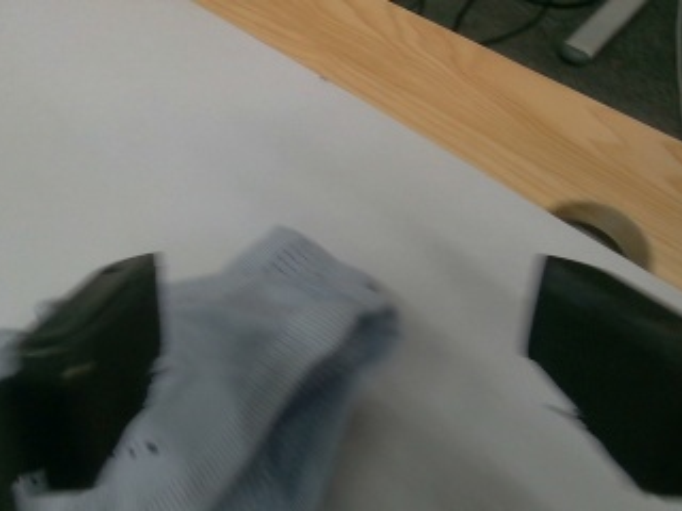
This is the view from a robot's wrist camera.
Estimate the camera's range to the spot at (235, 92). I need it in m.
~0.245 meters
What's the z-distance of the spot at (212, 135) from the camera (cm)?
~23.0 centimeters
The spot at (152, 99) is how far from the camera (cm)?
~24.0 centimeters
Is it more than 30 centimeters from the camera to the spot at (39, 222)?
No
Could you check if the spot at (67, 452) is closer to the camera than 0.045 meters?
No
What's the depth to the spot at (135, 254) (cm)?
~19.6 centimeters
